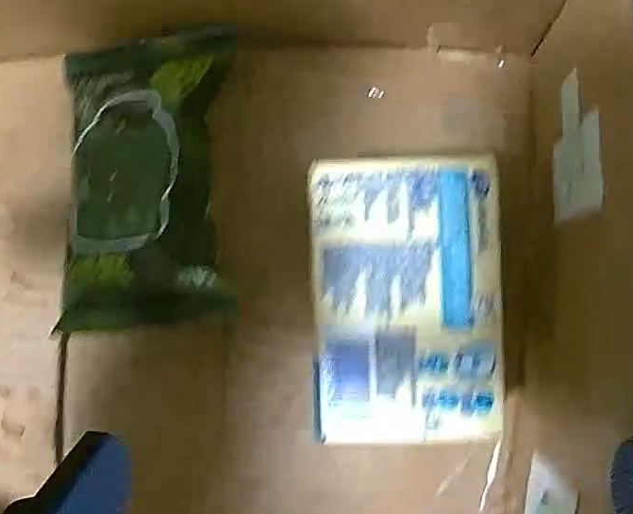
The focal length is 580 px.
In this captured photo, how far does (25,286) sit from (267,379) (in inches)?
4.71

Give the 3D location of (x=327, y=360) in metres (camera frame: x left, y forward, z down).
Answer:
(-0.003, 0.179, 0.032)

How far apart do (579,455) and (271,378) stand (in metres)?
0.12

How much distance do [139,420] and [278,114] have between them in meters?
0.14

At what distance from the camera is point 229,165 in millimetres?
232

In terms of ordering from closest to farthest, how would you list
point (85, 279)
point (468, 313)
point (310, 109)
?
1. point (468, 313)
2. point (85, 279)
3. point (310, 109)

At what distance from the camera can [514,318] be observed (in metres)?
0.21

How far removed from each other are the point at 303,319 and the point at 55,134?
0.14m

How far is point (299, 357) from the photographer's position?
0.734 ft

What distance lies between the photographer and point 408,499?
214 mm

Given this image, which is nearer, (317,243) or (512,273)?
(317,243)

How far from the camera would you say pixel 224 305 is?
7.94 inches

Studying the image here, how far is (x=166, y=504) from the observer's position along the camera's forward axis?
22.6cm

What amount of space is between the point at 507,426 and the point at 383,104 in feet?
0.45

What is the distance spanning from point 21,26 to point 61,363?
14.8cm

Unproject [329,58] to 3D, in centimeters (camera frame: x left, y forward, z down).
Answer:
(-0.4, 23.0, -8.2)

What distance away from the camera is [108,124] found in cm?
20.0

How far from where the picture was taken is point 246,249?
229mm

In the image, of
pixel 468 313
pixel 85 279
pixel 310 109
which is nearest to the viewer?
pixel 468 313

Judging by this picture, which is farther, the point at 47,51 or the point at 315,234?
the point at 47,51

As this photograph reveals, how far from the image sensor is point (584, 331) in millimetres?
154

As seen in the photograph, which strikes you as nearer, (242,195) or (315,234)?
(315,234)

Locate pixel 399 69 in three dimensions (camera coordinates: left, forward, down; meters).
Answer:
(-0.033, 0.226, -0.076)
